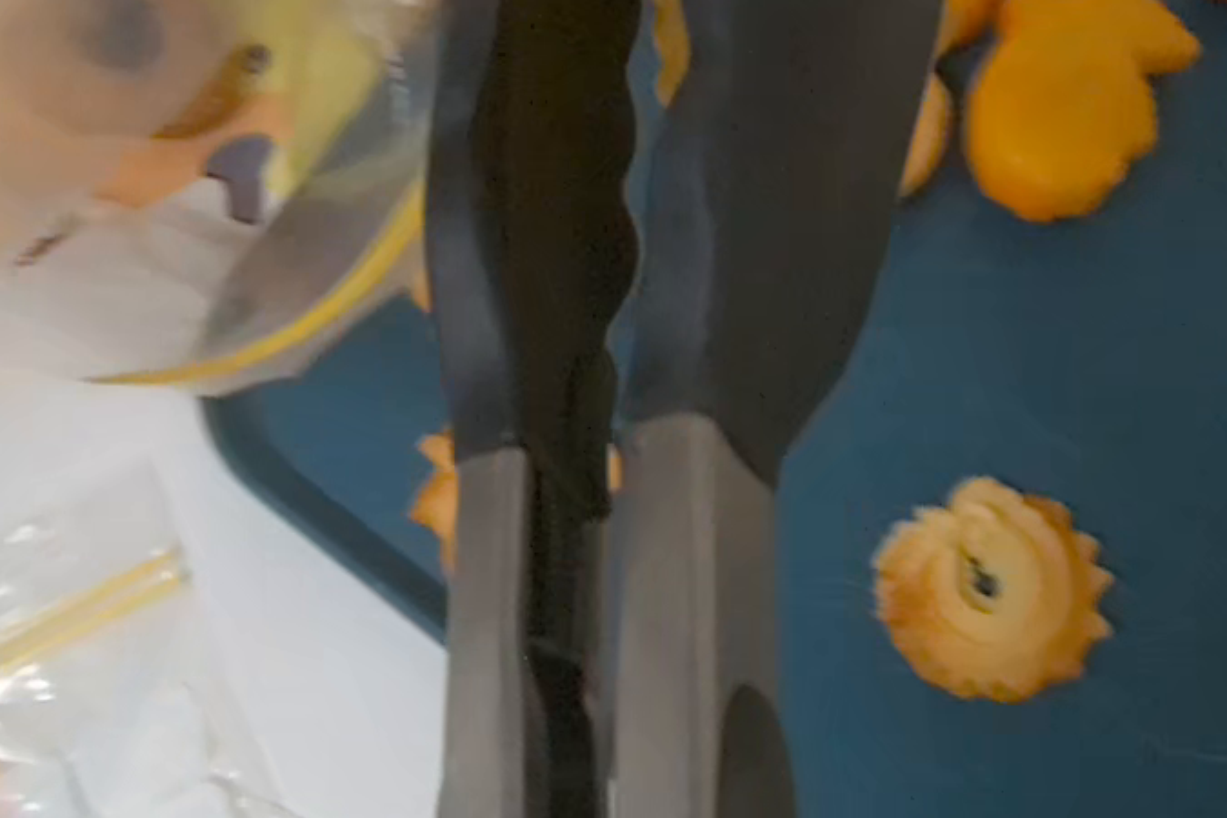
width of the pale swirled cookie at (986, 569) in scene	4.2 cm
the pale swirled cookie at (986, 569) z distance from camera	23.7 cm
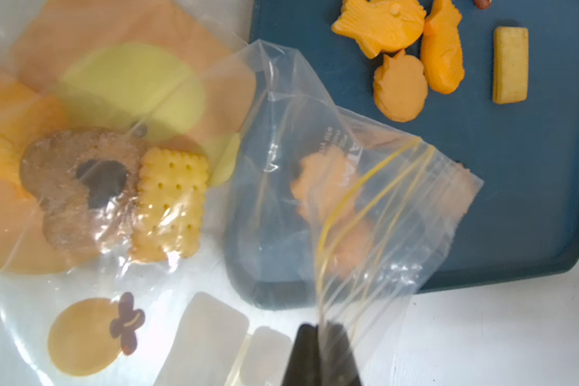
the square yellow cracker at (172, 174) z distance from camera	15.7 cm
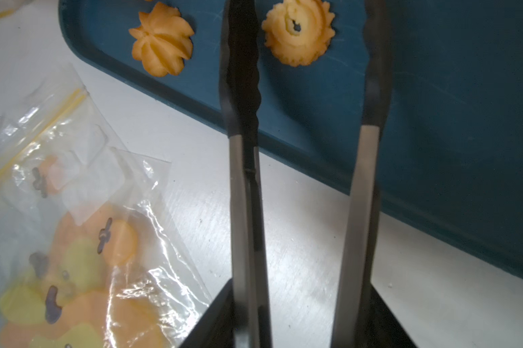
the blue tray z distance from camera	12.8 cm
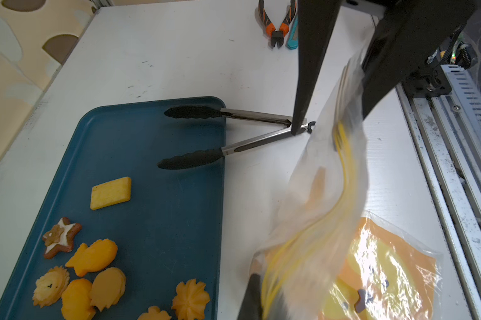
the square yellow cracker z distance from camera	30.1 cm
